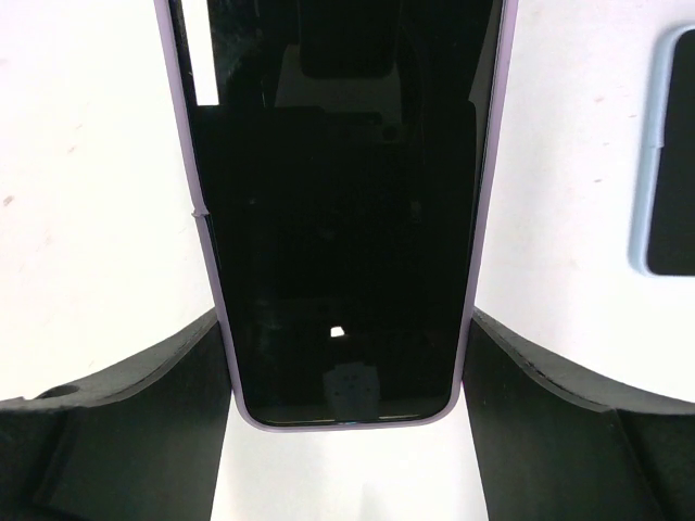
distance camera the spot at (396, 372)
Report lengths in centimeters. 13.0 cm
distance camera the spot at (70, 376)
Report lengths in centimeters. 30.8 cm
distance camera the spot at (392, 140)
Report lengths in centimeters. 9.7 cm
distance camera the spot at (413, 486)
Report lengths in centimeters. 31.9 cm
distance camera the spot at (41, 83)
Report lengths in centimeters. 27.0 cm
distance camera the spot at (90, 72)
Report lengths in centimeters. 26.8 cm
